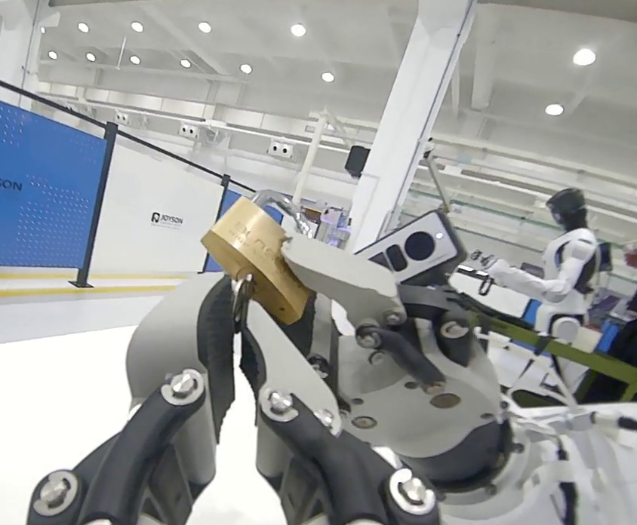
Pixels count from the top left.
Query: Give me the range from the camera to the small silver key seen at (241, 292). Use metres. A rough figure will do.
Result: Approx. 0.14 m.
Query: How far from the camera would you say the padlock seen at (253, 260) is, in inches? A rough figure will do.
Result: Approx. 6 in.
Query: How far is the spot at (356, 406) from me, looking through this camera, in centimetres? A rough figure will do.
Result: Approx. 18 cm.
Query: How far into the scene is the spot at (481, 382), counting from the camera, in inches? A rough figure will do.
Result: Approx. 7 in.
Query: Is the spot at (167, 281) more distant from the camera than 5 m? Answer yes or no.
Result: No.
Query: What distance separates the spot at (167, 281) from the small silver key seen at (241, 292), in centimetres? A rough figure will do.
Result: Approx. 323 cm.
